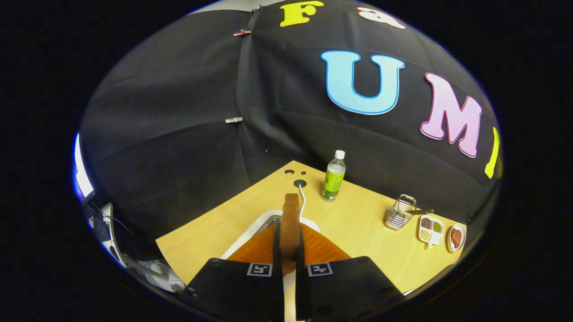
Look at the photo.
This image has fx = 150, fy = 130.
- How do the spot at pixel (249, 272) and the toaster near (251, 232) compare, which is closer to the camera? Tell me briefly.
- The spot at pixel (249, 272).
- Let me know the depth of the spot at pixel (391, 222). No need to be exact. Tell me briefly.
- Around 375 millimeters.
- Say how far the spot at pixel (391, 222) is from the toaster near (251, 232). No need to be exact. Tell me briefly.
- They're about 448 millimeters apart.
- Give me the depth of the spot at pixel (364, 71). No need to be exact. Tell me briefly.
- Maybe 390 millimeters.
